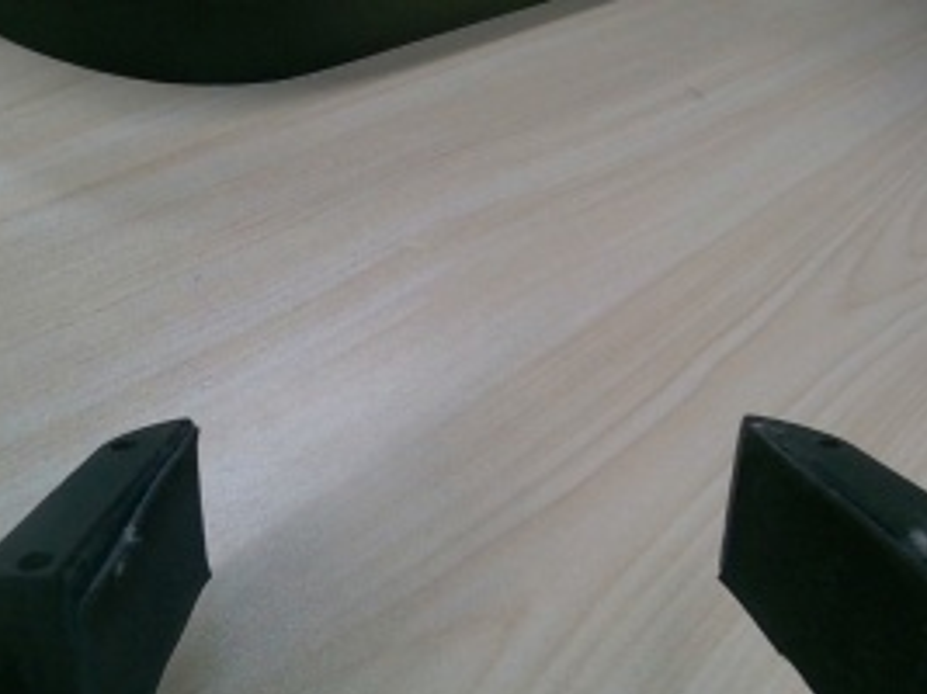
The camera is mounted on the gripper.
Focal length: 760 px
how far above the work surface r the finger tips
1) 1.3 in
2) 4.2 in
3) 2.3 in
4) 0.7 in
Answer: 1
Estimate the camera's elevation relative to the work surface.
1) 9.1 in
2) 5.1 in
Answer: 2
